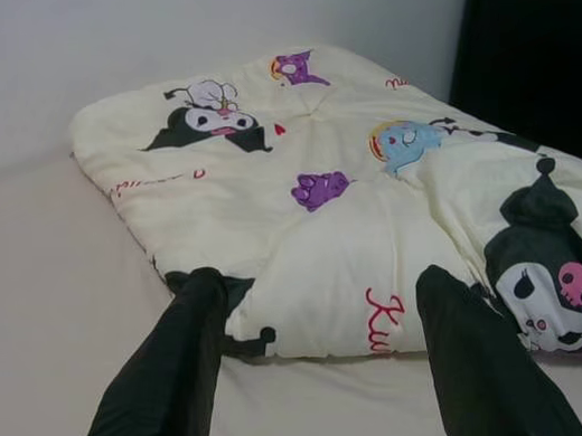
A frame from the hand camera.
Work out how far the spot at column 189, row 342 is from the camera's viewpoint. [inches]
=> 3.0 inches
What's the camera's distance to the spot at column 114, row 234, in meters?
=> 0.662 meters
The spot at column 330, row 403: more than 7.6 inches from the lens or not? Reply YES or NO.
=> YES
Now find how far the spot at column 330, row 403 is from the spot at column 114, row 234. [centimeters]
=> 39.5 centimeters
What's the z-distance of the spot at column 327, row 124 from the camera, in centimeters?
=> 79.2 centimeters
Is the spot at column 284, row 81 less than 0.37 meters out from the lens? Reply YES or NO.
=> NO
